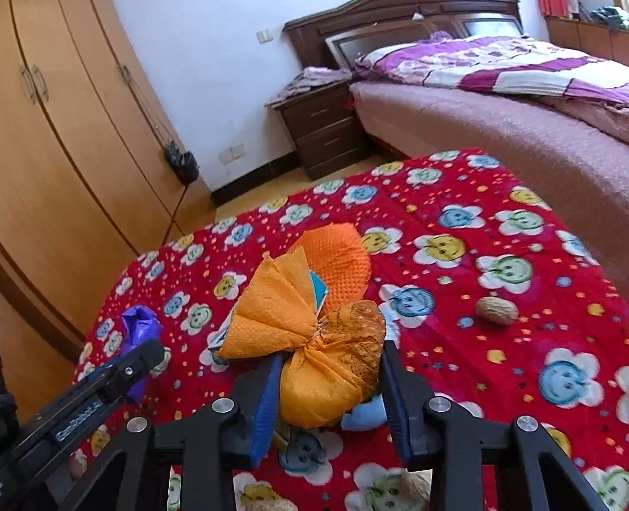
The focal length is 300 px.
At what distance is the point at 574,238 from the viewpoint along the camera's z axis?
0.525 ft

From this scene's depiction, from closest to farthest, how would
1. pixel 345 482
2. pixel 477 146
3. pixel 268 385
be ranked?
pixel 268 385, pixel 345 482, pixel 477 146

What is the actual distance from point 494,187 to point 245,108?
1.821 m

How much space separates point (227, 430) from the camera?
67 mm

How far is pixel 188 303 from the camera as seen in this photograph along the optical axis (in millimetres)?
282

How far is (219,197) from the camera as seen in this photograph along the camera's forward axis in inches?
78.31

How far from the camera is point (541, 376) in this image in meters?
0.109

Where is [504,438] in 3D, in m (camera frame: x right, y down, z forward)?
(0.050, 0.049, 0.056)

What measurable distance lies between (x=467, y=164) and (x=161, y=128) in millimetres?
1650

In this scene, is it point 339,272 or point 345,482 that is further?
point 339,272

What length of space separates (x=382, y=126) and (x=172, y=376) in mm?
1378

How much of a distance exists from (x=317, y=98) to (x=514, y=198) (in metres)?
1.506

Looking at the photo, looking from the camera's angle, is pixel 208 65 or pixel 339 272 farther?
pixel 208 65

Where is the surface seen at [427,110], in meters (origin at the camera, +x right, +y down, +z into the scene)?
(0.379, -0.504, 0.880)

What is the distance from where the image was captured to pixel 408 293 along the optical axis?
19.0 cm

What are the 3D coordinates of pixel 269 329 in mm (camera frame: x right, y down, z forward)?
(-18, 28, 112)

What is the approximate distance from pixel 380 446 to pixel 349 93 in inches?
66.97

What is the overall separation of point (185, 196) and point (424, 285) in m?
1.515

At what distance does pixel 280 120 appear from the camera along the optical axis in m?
1.651

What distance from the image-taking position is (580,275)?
0.439 ft

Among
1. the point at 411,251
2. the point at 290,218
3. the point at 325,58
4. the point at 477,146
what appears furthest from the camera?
the point at 325,58

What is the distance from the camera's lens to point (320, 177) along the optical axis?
1728 mm
